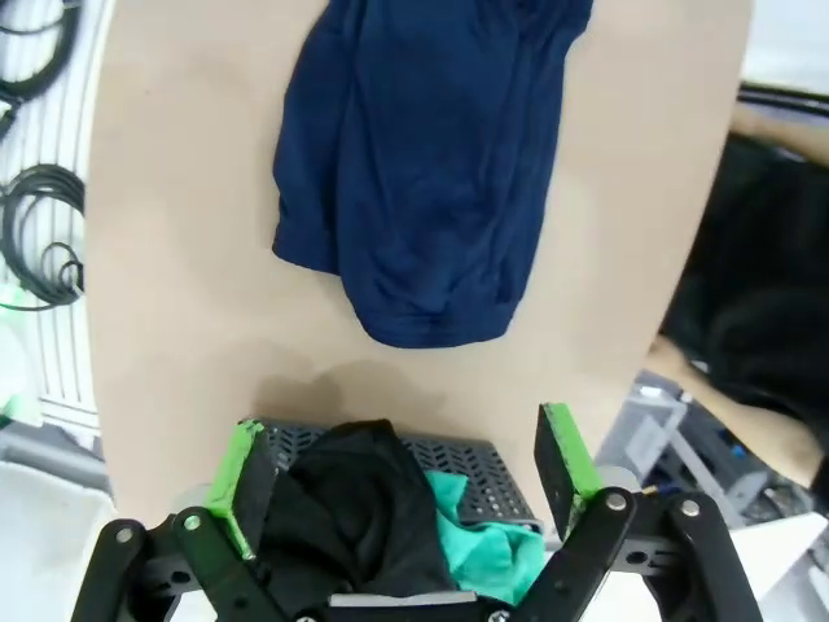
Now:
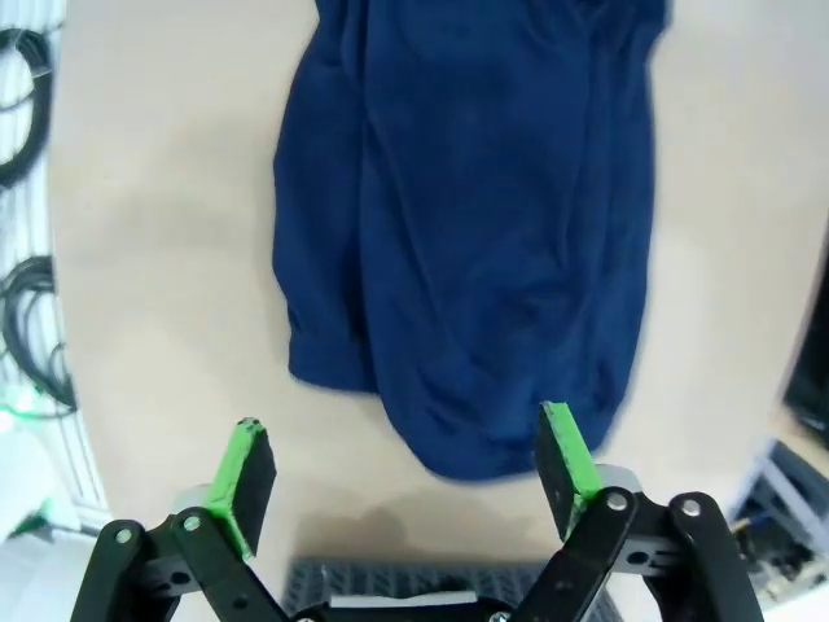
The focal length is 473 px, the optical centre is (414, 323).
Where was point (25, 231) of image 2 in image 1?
[35, 141]
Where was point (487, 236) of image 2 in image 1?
[428, 163]
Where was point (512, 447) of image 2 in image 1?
[434, 323]
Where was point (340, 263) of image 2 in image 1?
[323, 172]
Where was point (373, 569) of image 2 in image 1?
[317, 430]
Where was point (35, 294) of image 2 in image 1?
[35, 199]
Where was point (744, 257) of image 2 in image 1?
[627, 206]
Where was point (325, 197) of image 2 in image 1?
[319, 125]
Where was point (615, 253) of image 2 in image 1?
[520, 186]
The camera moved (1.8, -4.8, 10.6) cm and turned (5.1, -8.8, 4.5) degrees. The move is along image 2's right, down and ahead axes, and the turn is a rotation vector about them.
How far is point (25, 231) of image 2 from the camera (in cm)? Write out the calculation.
Same point in image 1: (35, 141)
Lens distortion: too large to triangulate
Depth ≈ 38.3 cm
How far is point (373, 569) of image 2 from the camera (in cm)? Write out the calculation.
Same point in image 1: (317, 430)
Lens distortion: too large to triangulate
Depth ≈ 35.5 cm
